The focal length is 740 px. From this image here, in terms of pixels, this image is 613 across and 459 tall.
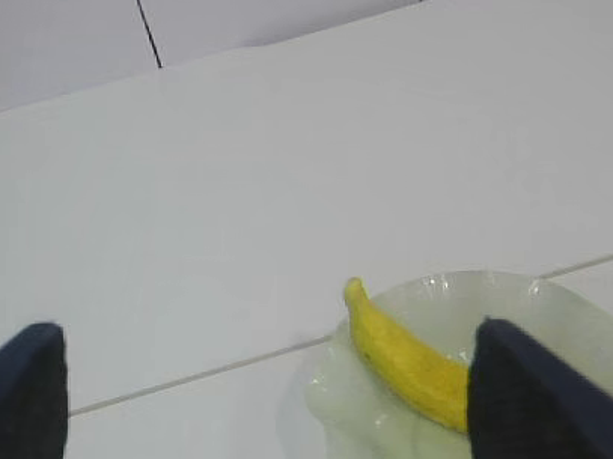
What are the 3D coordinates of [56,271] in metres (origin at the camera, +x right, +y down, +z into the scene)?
(-0.257, 0.044, 0.753)

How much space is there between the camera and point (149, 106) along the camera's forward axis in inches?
39.31

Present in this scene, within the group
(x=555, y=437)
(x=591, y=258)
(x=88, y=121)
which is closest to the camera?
(x=555, y=437)

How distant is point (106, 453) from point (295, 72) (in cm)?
58.8

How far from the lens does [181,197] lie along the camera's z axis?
2.671 ft

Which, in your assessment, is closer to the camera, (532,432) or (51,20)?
(532,432)

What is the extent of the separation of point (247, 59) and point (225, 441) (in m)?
0.639

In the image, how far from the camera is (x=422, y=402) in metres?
0.527

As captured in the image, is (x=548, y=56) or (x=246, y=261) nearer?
(x=246, y=261)

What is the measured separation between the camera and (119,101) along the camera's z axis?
1.028 metres

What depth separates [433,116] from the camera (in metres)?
0.849

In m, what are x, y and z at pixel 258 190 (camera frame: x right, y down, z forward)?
(-0.052, -0.042, 0.801)

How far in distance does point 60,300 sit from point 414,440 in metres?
0.371

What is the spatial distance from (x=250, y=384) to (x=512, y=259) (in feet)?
0.813

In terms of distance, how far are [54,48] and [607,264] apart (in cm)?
77.9

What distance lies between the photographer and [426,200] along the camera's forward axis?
0.735m

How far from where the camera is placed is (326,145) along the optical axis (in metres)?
0.843

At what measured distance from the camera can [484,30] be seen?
3.217ft

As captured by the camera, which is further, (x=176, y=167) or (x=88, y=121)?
(x=88, y=121)

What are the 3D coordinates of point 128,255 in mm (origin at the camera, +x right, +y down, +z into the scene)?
(-182, 26, 751)

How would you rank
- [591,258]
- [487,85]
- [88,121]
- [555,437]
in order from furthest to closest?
[88,121] > [487,85] > [591,258] > [555,437]

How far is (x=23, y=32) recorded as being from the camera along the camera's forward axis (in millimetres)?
1004

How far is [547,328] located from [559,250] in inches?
5.02
